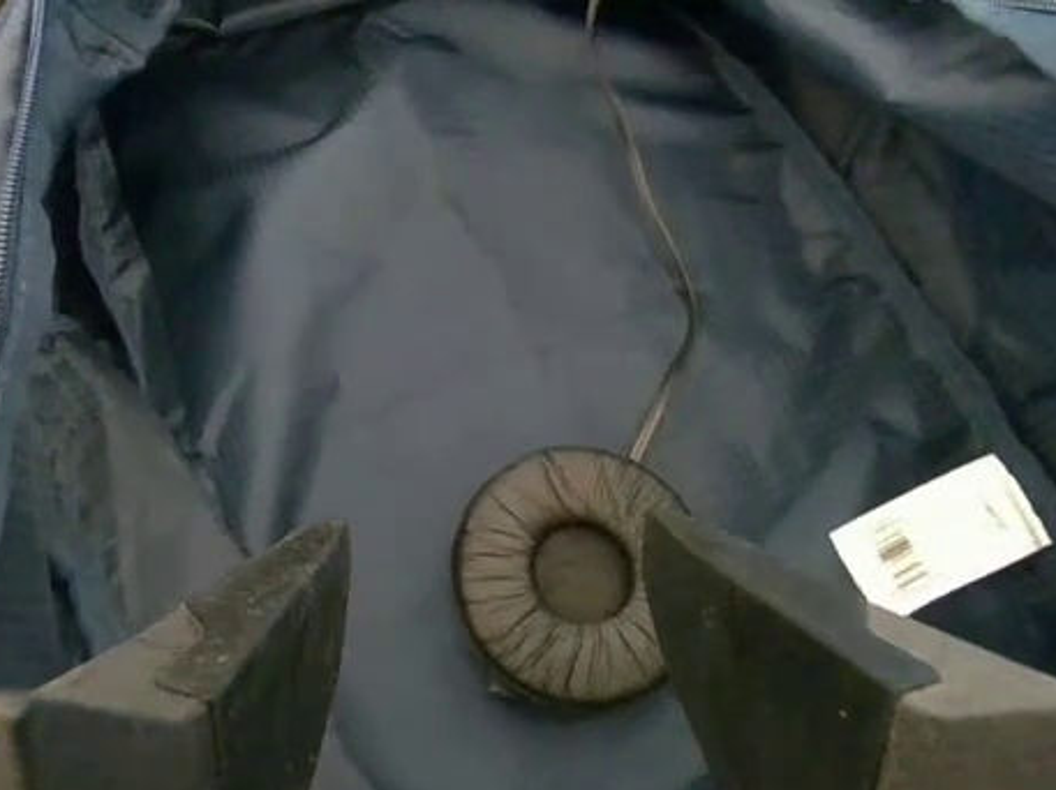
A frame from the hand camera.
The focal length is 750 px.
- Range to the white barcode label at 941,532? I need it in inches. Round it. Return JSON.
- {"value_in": 9}
